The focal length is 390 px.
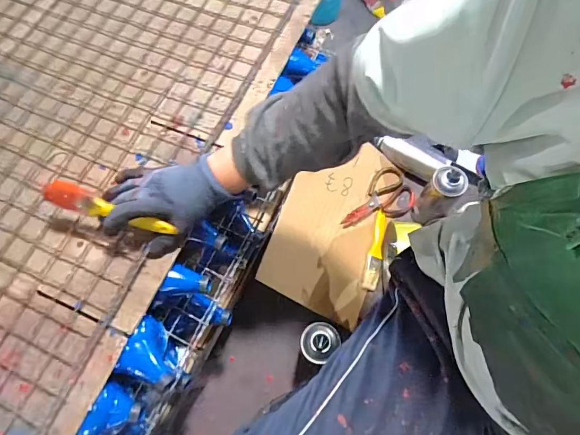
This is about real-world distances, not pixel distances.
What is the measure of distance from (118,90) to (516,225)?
57.7 centimetres

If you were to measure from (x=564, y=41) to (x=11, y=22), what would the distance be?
77.9 centimetres

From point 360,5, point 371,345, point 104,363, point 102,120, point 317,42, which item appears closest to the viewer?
point 371,345

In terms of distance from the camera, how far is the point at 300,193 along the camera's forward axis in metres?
0.747

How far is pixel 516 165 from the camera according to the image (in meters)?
0.258

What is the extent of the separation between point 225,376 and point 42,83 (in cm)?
59.5

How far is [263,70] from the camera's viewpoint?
2.036 feet

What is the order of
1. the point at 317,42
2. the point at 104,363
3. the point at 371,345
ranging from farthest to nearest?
1. the point at 317,42
2. the point at 104,363
3. the point at 371,345

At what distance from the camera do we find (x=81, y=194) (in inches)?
19.26

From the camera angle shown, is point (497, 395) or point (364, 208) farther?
point (364, 208)

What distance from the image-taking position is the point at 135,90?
1.998 feet

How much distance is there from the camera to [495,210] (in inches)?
11.13

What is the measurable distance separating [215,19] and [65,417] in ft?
1.969

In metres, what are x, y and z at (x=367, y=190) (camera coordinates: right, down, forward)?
(0.163, -0.056, 0.828)

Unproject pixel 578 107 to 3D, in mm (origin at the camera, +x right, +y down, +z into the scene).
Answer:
(144, -55, 196)

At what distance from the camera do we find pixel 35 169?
56.4 cm

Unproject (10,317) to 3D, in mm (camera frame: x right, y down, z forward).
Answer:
(-351, 125, 494)

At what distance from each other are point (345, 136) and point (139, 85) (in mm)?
367

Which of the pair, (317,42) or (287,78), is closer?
(287,78)

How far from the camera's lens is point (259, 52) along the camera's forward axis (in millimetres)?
628

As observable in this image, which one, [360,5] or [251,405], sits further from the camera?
[360,5]

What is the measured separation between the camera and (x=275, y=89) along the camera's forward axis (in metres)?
0.622

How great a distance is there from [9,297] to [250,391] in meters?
0.451
